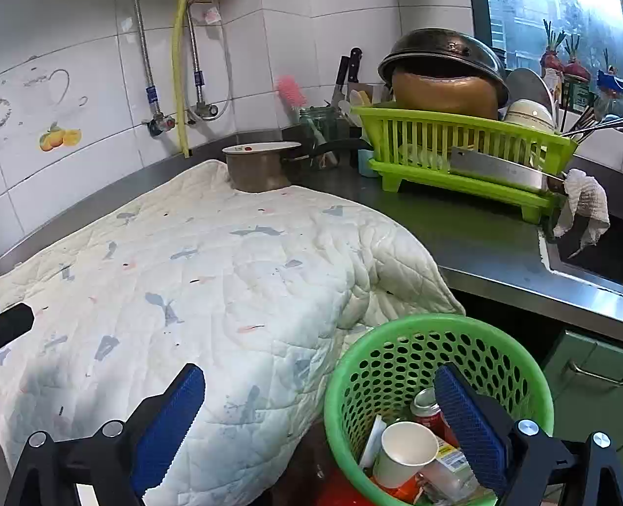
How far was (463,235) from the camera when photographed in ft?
1.443

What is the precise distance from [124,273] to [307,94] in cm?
71.1

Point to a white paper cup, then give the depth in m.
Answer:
[404,452], 0.290 m

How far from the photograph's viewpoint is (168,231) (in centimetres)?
55.0

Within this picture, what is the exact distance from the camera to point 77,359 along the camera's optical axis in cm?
27.3

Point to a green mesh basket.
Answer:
(441,342)

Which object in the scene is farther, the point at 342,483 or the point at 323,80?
the point at 323,80

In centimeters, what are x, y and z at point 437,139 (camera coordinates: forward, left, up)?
(49.3, -22.8, 21.3)

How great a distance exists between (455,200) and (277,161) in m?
0.381

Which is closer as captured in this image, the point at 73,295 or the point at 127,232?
the point at 73,295

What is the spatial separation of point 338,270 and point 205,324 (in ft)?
0.569

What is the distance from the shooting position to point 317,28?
755mm

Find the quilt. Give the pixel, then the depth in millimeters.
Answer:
(201, 293), 363 millimeters

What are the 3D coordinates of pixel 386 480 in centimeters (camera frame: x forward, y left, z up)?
(30.1, -9.7, -29.2)

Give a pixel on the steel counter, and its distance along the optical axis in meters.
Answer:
[480, 243], 0.414 meters

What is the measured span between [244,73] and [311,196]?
447 millimetres

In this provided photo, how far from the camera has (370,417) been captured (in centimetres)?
41.4

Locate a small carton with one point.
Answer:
[450, 463]

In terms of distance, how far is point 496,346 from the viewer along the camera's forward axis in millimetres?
333

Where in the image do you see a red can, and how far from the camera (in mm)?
[425,408], 375 mm

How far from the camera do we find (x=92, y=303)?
1.223 ft

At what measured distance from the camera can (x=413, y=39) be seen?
44.2 cm

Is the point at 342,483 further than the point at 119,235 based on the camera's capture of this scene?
No
